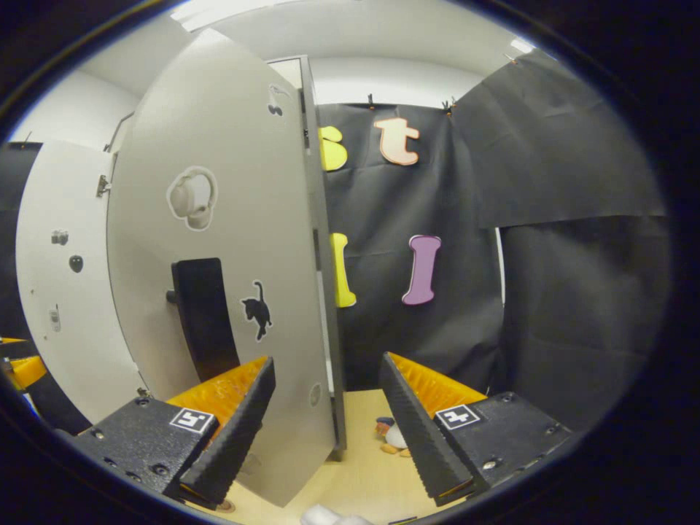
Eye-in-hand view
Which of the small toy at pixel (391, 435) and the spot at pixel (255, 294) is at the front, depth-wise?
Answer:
spot at pixel (255, 294)
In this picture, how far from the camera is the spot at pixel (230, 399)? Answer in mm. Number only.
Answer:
79
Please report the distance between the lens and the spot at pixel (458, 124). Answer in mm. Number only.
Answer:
834
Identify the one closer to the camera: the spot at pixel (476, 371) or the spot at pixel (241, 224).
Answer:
spot at pixel (241, 224)
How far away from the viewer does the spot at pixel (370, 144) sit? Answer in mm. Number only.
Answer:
854
